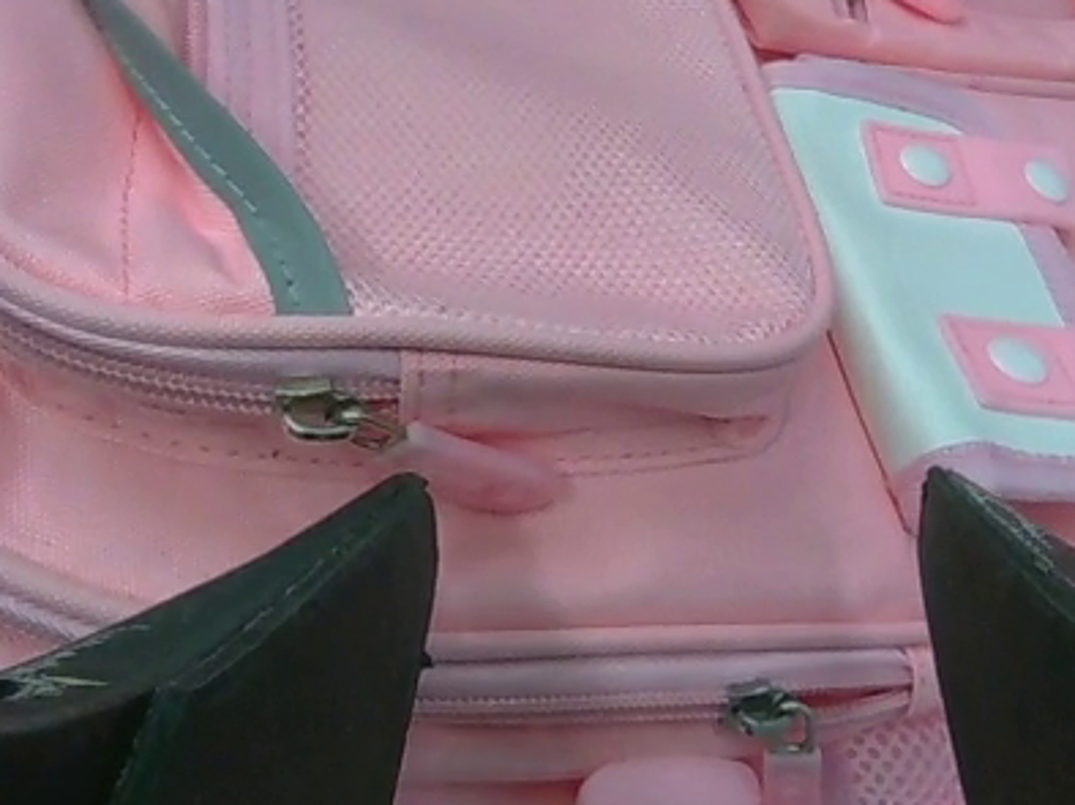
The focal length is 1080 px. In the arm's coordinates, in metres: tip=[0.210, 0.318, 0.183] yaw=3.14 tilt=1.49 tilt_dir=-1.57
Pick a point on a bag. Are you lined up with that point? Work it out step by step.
Bag: at (448, 151)
Spot straight below the gripper: (687, 591)
Offset right in the picture ~ -0.038 m
Offset up in the picture ~ 0.064 m
Picture right, in the arm's axes = (cos(yaw), sin(yaw)) = (cos(3.14), sin(3.14)) = (-1.000, 0.002)
Picture up, in the arm's axes = (-sin(yaw), cos(yaw)) = (-0.002, -1.000)
Move = offset right * picture right + offset up * picture up = -0.038 * (-1.000, 0.002) + 0.064 * (-0.002, -1.000) = (0.038, -0.064) m
Target = tip + move = (0.210, 0.318) + (0.038, -0.064) = (0.248, 0.254) m
Length of the move = sqrt(0.038**2 + (-0.064)**2) = 0.074 m
Lined up (within 0.02 m)? 0.074 >= 0.02, so no
